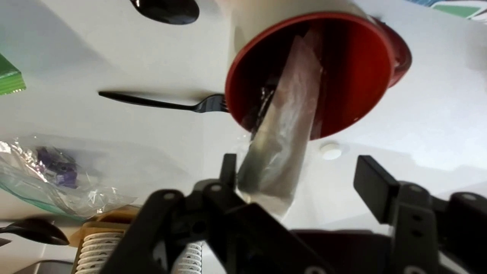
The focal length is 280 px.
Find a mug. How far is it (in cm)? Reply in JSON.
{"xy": [371, 70], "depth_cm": 15.7}
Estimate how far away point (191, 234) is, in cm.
11.5
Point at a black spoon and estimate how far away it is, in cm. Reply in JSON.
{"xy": [34, 229], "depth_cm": 47.9}
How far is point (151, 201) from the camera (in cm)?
10.8
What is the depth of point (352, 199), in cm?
56.2
